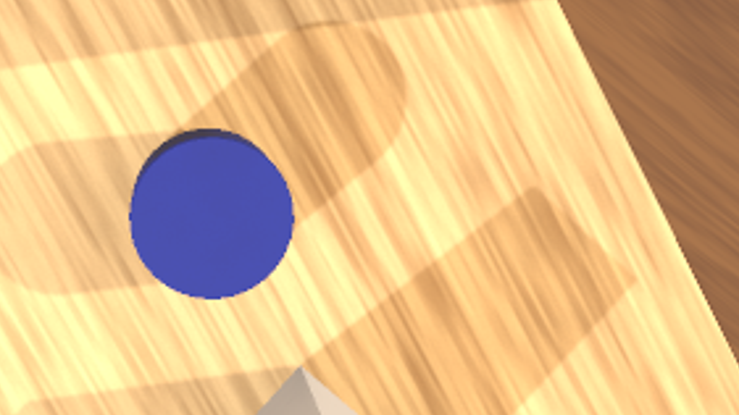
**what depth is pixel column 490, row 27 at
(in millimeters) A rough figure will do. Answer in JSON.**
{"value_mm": 373}

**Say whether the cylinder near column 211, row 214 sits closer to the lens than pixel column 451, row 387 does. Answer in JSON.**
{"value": true}

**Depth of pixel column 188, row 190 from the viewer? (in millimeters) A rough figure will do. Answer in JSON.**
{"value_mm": 333}

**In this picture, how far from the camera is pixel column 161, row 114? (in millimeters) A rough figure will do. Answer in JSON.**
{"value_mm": 361}

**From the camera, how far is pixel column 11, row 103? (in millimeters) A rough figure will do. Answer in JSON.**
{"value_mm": 353}

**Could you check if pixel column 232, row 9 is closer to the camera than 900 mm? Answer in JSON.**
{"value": true}

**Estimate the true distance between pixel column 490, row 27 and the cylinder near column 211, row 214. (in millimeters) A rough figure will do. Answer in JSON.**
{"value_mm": 103}

